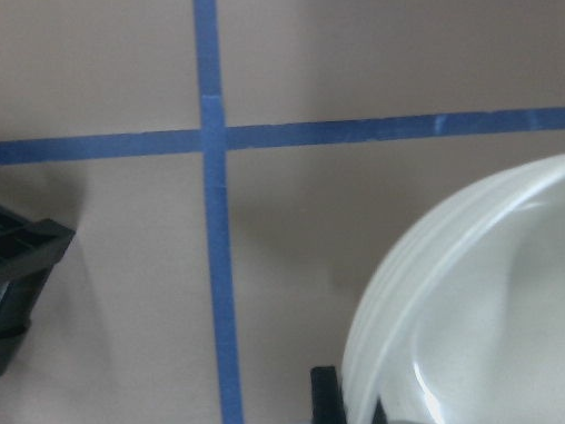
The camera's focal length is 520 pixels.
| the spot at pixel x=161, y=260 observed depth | 23.2 cm. |
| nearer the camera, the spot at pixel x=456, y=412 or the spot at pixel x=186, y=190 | The spot at pixel x=456, y=412. |
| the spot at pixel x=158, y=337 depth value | 23.7 cm. |
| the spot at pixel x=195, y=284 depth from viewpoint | 23.4 cm. |
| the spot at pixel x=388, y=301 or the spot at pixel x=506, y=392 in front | The spot at pixel x=388, y=301. |
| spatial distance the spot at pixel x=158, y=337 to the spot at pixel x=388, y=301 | 13.5 cm. |
